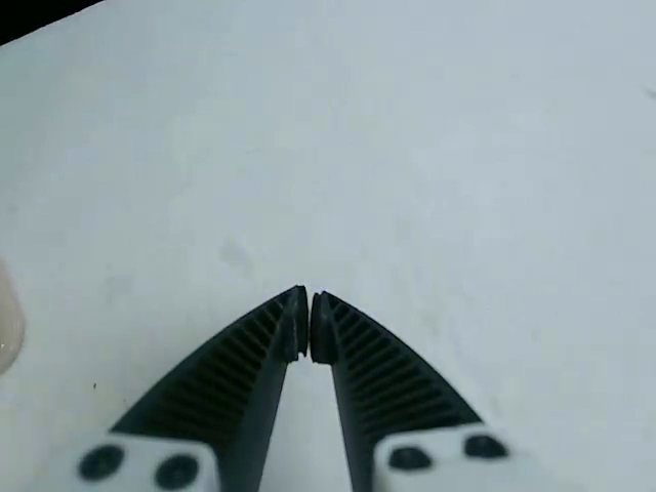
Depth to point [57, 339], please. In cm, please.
22.2cm

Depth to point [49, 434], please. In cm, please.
20.4cm

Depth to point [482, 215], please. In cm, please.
20.6cm

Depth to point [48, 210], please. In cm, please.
25.5cm

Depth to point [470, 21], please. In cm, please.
25.2cm

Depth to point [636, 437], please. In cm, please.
16.3cm

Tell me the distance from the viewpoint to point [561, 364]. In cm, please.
17.6cm

